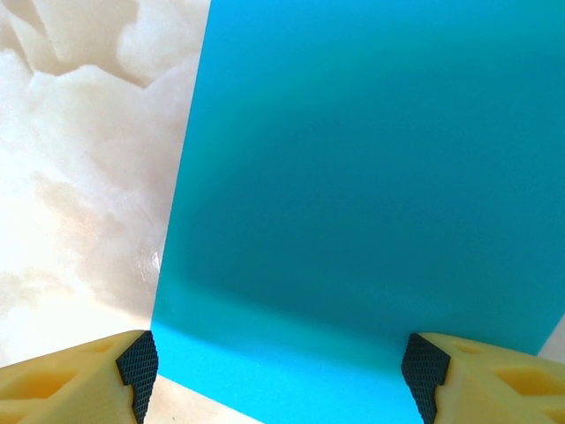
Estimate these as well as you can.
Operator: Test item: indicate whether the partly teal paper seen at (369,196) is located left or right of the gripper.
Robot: Relative to the gripper, the partly teal paper is on the right.
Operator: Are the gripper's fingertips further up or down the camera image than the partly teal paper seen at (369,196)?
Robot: In the camera image, the gripper's fingertips appear further down.
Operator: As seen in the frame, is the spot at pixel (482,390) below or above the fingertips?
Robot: The spot at pixel (482,390) appears below the fingertips in the frame.
